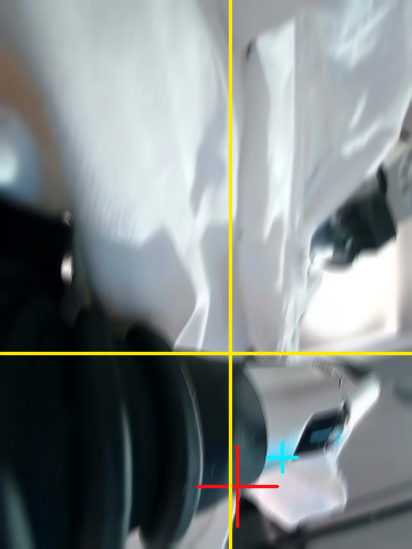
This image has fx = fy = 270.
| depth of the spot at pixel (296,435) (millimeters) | 86 |
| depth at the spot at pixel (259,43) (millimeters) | 128 |
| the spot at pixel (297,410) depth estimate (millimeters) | 87 |
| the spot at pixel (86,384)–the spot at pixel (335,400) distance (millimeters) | 84 |
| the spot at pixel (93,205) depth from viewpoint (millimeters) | 66 |
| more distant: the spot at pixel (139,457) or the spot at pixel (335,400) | spot at pixel (335,400) |
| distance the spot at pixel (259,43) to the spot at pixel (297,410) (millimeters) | 161 |
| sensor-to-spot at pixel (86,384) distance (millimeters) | 50 |
